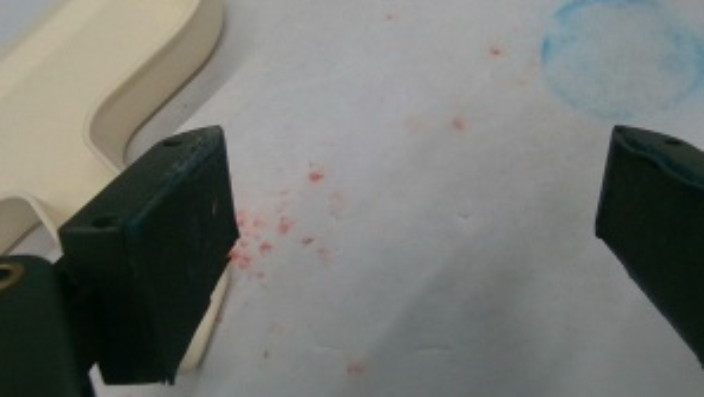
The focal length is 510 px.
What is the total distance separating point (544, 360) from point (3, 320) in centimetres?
10.4

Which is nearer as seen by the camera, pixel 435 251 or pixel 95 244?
pixel 95 244

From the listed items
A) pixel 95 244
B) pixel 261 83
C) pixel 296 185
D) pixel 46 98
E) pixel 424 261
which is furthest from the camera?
pixel 46 98

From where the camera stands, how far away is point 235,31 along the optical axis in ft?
0.655

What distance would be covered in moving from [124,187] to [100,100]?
0.103 m

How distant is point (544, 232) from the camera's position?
0.130 m

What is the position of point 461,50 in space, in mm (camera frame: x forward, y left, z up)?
(164, -36, 48)

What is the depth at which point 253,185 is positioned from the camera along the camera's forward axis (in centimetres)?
16.4

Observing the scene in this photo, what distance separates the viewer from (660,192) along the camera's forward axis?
8.0cm

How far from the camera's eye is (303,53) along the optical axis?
184 mm

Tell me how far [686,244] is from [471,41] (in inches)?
4.17

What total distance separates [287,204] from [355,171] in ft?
0.076

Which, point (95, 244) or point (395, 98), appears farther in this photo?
point (395, 98)

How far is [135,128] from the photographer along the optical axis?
0.608ft

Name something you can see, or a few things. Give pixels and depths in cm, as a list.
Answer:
- dustpan handle (29, 133): 20.5 cm

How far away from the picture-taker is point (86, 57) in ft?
0.710

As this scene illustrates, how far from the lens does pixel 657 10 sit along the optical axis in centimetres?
14.9

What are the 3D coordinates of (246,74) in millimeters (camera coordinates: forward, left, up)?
(187, 37, 45)
